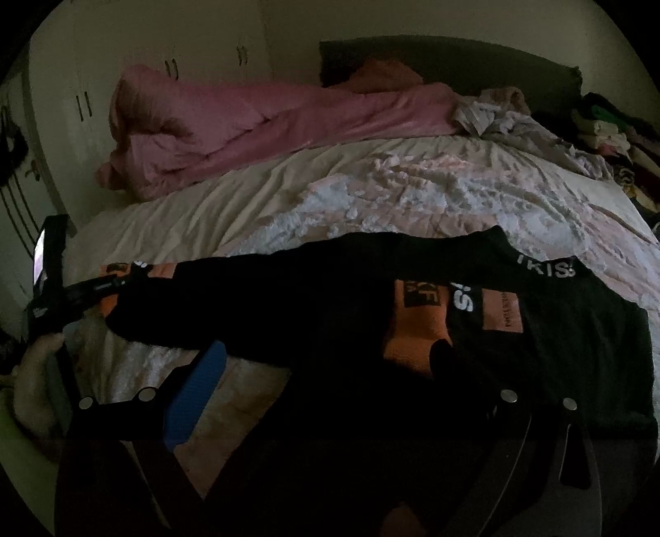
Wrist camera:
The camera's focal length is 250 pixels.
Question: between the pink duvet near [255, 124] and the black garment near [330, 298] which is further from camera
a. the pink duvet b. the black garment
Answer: a

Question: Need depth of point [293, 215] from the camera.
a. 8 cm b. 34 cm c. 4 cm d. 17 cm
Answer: b

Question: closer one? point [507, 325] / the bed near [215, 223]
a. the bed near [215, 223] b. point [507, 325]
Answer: b

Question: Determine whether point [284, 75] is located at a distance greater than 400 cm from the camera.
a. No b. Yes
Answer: a

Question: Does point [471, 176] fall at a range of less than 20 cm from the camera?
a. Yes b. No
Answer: b

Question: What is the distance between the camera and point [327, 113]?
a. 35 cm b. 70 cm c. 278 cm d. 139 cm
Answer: b

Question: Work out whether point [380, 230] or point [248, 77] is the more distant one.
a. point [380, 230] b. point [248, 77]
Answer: b

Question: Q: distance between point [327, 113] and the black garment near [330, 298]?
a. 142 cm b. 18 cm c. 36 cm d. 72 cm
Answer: d

